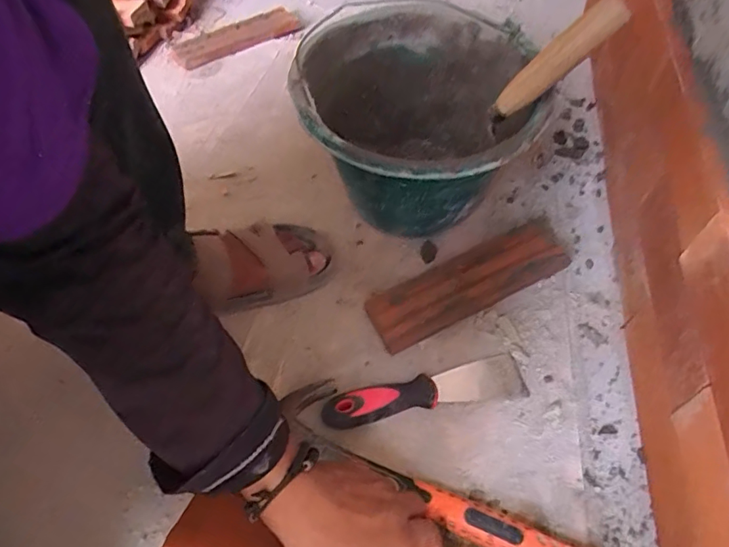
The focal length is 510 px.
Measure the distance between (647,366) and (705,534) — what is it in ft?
0.496

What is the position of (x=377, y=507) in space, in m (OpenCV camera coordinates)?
(0.009, 0.166, 0.359)

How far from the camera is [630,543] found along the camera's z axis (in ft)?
1.421

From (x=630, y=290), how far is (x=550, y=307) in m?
0.084

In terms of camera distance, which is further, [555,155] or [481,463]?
[555,155]

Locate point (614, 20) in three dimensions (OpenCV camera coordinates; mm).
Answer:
(205, -208, 415)

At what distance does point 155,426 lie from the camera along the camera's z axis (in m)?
0.309

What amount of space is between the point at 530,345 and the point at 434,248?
0.155 meters

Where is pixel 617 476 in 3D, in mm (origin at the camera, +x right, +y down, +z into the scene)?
(232, 186, 465)

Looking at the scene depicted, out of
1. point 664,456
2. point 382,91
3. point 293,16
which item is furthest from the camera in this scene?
point 293,16

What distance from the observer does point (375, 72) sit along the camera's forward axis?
1.955 ft

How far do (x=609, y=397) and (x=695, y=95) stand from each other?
336mm

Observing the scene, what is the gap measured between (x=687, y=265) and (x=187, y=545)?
46.3cm

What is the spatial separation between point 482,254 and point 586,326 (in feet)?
0.453

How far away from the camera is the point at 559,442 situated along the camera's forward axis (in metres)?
0.472

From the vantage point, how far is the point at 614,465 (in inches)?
18.52

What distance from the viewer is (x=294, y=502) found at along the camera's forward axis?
1.060 feet

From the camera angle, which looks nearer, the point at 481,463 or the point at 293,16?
the point at 481,463

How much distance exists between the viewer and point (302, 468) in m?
0.337

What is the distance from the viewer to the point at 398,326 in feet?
1.779

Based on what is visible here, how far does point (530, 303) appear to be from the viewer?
0.560 m

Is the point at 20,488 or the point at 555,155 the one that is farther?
the point at 555,155

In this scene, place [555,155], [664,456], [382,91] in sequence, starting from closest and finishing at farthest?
[664,456]
[382,91]
[555,155]
